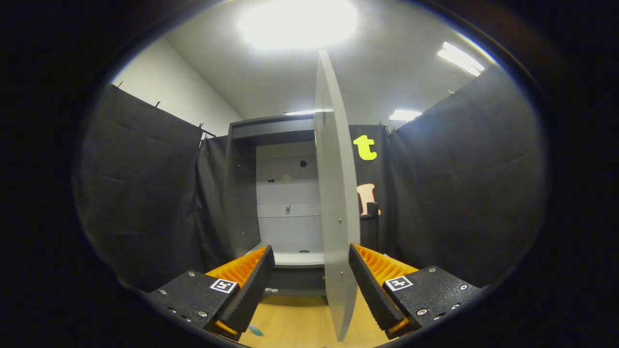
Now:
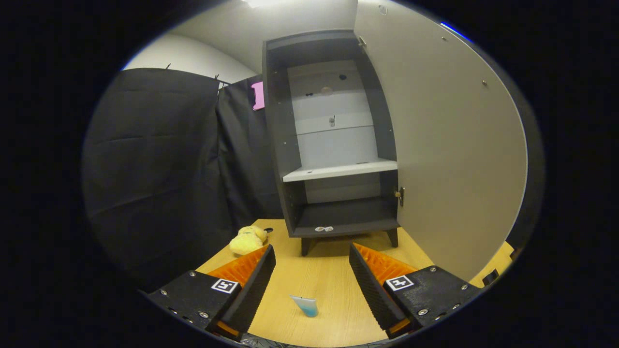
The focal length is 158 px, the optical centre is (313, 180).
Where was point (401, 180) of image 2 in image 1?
[326, 270]
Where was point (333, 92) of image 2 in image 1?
[292, 180]
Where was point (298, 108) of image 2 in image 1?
[260, 193]
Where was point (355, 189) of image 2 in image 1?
hidden
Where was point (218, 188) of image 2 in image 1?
[193, 240]
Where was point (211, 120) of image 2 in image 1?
[191, 174]
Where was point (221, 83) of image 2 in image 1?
[204, 133]
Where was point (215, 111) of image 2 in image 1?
[196, 165]
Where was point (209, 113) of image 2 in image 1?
[190, 167]
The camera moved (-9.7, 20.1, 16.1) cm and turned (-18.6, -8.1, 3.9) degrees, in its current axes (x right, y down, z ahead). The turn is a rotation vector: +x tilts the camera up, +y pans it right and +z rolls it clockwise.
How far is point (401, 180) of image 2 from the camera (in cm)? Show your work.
Same point in image 1: (326, 270)
Lens distortion: too large to triangulate
Estimated depth ≈ 36.6 cm
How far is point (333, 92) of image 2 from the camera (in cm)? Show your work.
Same point in image 1: (292, 180)
Lens distortion: too large to triangulate
Estimated depth ≈ 61.1 cm
